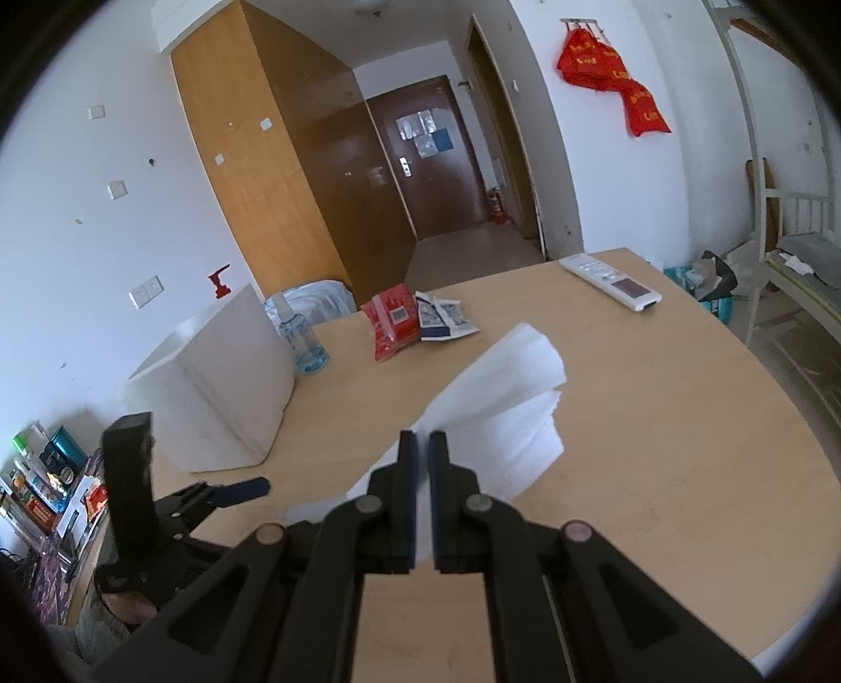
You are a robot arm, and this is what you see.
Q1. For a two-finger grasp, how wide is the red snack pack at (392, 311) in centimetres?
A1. 6.3 cm

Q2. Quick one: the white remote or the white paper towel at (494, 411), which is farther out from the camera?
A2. The white remote

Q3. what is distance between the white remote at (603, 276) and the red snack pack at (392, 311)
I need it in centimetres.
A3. 29.3 cm

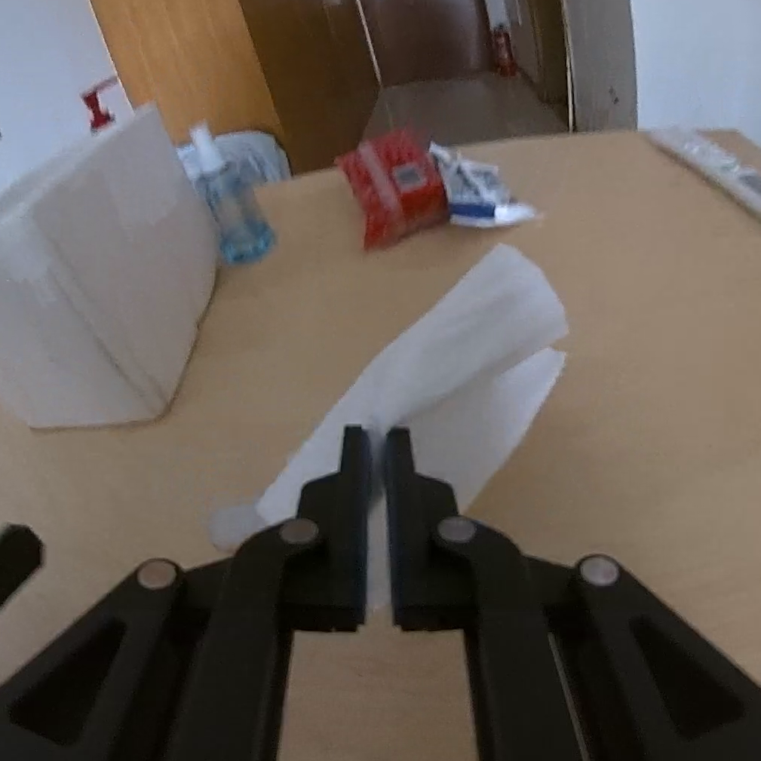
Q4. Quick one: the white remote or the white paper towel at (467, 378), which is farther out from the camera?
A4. The white remote

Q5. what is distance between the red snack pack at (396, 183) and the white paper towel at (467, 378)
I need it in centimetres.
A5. 25.1 cm

